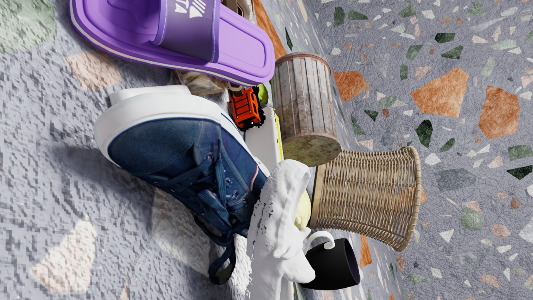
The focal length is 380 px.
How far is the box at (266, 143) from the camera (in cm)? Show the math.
Opposite edges: (263, 108), (271, 171)
True size across the view ~ 10.7 cm
Size in pixels = sqrt((271 - 263)**2 + (171 - 108)**2) = 64 px
Depth = focal length * true size / size in pixels = 380 * 10.7 / 64 = 63.5 cm
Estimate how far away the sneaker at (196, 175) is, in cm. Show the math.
Opposite edges: (99, 116), (232, 272)
True size across the view ~ 21.4 cm
Size in pixels = sqrt((232 - 99)**2 + (272 - 116)**2) = 205 px
Depth = focal length * true size / size in pixels = 380 * 21.4 / 205 = 39.7 cm
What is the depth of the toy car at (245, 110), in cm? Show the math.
Opposite edges: (234, 84), (244, 131)
True size across the view ~ 8.4 cm
Size in pixels = sqrt((244 - 234)**2 + (131 - 84)**2) = 48 px
Depth = focal length * true size / size in pixels = 380 * 8.4 / 48 = 66.5 cm
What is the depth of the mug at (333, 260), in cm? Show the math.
Opposite edges: (300, 283), (358, 283)
True size across the view ~ 10.5 cm
Size in pixels = 358 - 300 = 58 px
Depth = focal length * true size / size in pixels = 380 * 10.5 / 58 = 68.8 cm
